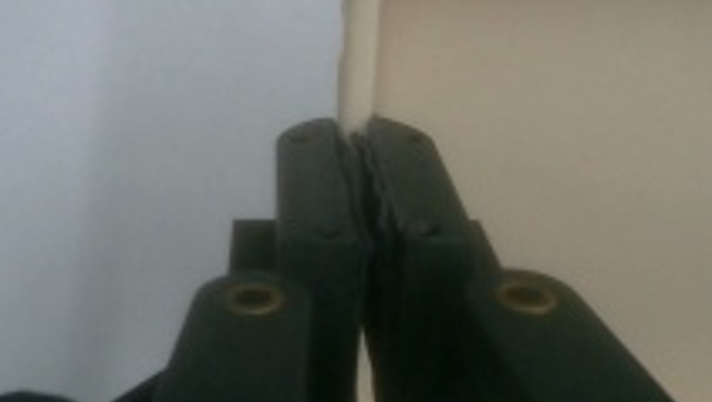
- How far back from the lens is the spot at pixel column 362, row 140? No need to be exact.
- 0.11 m
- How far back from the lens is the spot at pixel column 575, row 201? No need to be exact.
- 0.14 m
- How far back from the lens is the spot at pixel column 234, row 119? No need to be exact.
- 0.19 m
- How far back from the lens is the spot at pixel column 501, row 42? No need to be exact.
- 0.14 m
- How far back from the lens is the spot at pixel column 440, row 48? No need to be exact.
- 0.14 m
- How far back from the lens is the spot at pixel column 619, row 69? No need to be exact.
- 0.14 m
